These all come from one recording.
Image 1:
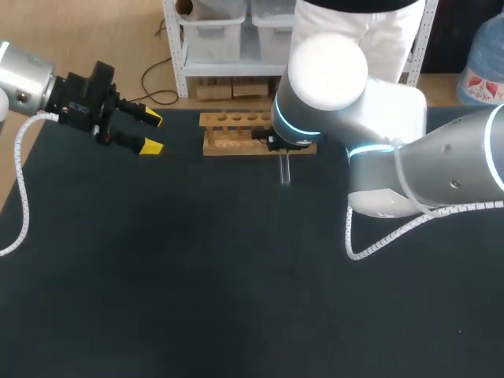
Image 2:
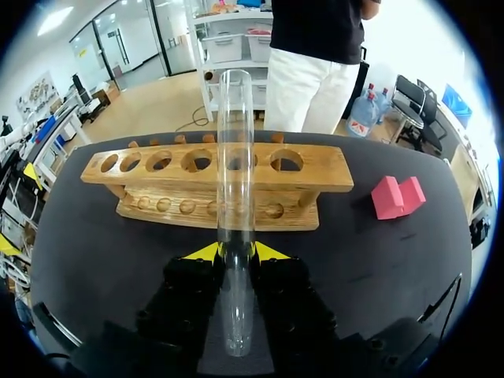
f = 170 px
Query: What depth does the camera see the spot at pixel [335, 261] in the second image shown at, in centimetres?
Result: 13.8 centimeters
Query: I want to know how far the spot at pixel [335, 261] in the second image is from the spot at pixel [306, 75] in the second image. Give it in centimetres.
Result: 54.9 centimeters
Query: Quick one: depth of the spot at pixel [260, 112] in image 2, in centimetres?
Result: 147.1 centimeters
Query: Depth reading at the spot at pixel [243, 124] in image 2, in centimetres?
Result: 9.5 centimeters
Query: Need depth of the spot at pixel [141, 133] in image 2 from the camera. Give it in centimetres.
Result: 160.6 centimeters
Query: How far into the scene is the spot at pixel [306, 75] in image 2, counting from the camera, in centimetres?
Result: 44.3 centimeters
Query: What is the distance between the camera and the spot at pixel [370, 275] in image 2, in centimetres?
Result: 12.1 centimeters
